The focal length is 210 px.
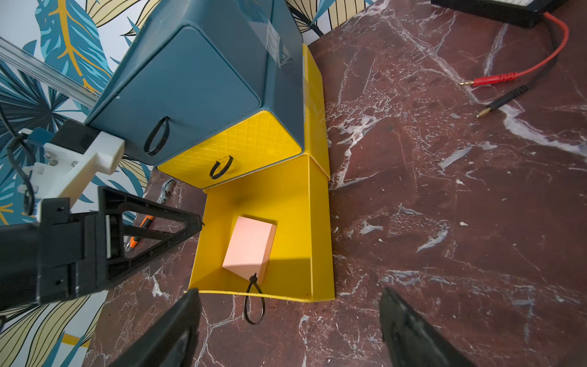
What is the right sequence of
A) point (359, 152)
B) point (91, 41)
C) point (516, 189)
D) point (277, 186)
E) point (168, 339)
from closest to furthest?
1. point (168, 339)
2. point (516, 189)
3. point (359, 152)
4. point (277, 186)
5. point (91, 41)

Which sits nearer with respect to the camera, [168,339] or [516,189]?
[168,339]

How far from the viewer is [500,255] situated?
17.3 cm

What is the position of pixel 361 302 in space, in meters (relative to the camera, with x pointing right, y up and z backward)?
(0.076, -0.119, -0.215)

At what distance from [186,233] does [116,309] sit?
470 millimetres

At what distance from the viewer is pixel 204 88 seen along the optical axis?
0.158m

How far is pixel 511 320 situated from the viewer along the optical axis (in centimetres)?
15.7

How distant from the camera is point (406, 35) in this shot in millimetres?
319

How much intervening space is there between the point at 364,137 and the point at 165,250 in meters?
0.265

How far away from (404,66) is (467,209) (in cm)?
20.8

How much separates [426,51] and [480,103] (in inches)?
4.39

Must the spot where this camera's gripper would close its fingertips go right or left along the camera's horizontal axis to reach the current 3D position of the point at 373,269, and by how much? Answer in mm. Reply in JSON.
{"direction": "right", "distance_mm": 90}

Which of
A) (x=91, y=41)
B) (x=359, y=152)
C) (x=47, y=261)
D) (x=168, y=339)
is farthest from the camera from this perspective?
(x=91, y=41)

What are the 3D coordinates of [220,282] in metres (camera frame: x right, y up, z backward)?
(-0.101, -0.140, -0.307)

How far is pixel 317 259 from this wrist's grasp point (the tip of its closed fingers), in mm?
115

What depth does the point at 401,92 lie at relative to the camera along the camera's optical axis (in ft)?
0.940

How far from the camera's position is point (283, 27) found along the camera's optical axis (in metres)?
0.258

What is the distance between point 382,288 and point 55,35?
2.768 feet

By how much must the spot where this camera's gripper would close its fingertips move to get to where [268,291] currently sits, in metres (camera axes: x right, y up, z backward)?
(-0.026, -0.085, -0.175)

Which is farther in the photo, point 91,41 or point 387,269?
point 91,41

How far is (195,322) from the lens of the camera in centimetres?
9.0

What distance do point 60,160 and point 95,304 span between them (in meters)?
0.591

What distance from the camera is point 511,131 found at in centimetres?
20.2

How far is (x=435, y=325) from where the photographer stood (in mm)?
179

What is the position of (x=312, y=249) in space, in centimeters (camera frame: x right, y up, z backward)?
(2.4, -6.2, -20.2)

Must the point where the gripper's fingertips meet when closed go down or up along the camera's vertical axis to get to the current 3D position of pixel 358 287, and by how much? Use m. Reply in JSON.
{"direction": "down", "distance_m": 0.056}

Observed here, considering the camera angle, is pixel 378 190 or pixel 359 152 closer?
pixel 378 190
